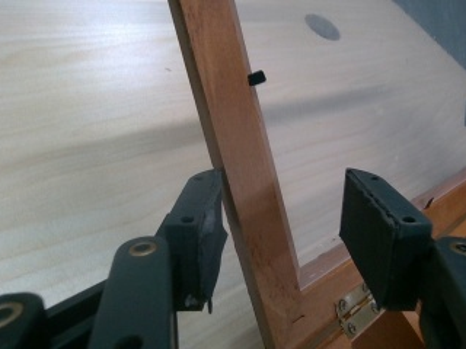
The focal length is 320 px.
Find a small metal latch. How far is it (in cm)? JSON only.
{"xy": [357, 310], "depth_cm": 11.2}
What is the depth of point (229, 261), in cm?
17.6
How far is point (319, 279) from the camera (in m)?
0.105
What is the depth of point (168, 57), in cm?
24.6
